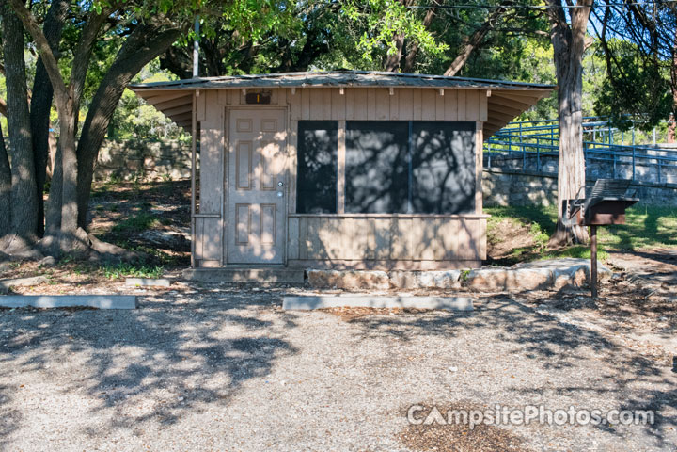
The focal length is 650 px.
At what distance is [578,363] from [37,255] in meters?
8.25

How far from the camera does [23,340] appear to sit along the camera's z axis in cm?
568

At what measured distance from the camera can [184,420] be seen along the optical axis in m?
4.09

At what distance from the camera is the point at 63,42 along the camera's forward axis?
15.6m

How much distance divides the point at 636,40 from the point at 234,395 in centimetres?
1180

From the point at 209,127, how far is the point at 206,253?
1.89m

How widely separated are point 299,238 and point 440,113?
2815 mm

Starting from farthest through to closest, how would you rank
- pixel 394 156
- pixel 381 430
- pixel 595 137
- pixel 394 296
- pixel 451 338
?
pixel 595 137 > pixel 394 156 > pixel 394 296 > pixel 451 338 > pixel 381 430

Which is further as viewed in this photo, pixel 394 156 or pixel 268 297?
pixel 394 156

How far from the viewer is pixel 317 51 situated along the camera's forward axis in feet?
63.7

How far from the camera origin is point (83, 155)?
10.8 meters

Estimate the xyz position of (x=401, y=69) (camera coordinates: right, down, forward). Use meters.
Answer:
(1.95, -4.89, 20.17)

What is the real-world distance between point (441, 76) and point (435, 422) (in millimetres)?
6508

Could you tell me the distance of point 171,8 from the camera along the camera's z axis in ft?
31.8

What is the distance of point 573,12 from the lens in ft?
40.5

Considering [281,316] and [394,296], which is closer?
[281,316]

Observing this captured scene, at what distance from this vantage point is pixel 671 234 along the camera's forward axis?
520 inches

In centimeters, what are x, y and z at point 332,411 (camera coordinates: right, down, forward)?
(-4, 122, 426)

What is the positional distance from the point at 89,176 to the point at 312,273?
4517mm

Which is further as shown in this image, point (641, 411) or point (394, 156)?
point (394, 156)

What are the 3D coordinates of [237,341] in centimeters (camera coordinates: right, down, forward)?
(-91, 103, 579)

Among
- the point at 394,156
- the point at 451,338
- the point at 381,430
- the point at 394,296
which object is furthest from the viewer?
the point at 394,156

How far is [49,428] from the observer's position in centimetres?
394
